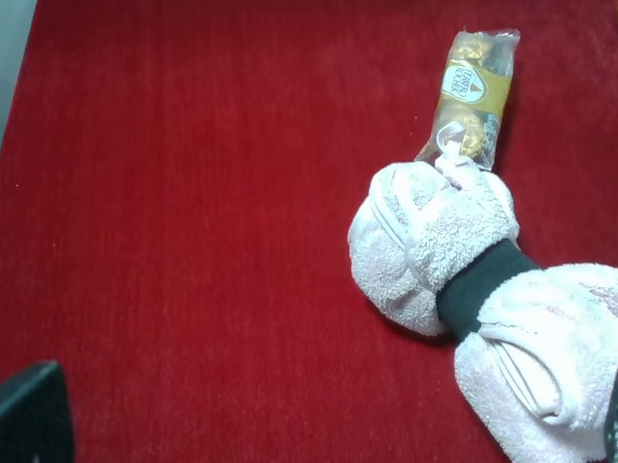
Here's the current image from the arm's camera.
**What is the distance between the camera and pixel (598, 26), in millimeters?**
537 mm.

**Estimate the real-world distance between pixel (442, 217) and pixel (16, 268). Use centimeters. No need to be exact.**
27 cm.

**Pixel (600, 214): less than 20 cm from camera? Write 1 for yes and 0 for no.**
0

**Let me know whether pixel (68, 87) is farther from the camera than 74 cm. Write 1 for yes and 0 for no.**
0

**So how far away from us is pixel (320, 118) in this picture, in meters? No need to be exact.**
0.49 m.

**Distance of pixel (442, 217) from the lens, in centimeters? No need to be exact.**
34 cm.

